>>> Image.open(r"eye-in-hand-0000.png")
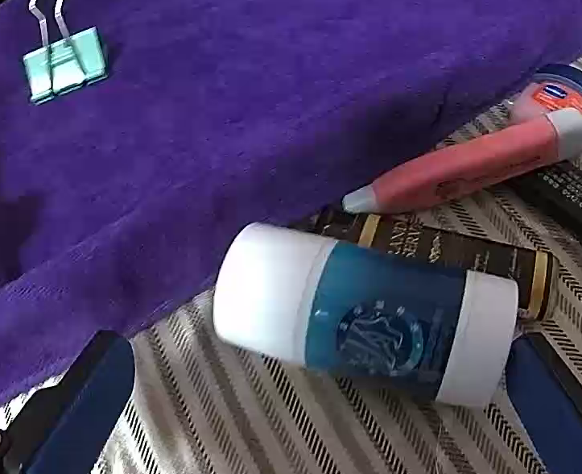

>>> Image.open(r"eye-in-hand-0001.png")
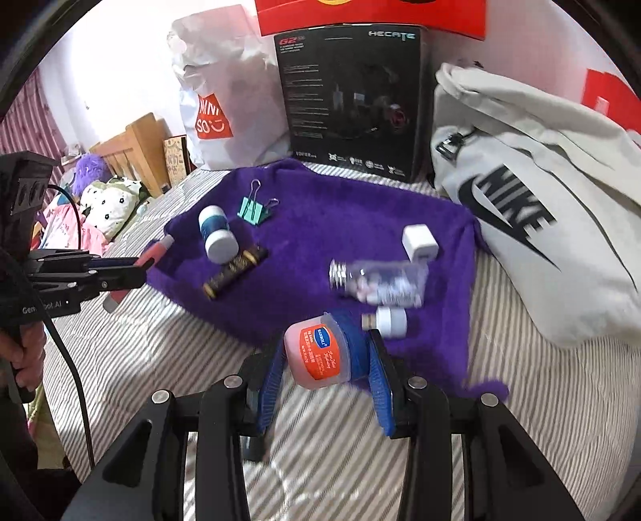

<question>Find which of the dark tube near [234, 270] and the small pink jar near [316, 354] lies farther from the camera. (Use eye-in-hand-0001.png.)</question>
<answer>dark tube</answer>
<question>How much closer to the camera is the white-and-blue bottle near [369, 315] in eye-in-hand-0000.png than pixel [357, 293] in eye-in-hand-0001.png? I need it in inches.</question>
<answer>3.5</answer>
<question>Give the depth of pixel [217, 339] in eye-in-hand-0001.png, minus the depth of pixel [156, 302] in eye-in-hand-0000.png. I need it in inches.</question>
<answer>2.3</answer>
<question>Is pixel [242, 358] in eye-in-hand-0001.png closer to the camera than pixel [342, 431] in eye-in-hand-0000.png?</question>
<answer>nope</answer>
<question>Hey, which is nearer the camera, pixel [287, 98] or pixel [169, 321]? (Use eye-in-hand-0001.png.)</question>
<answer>pixel [169, 321]</answer>
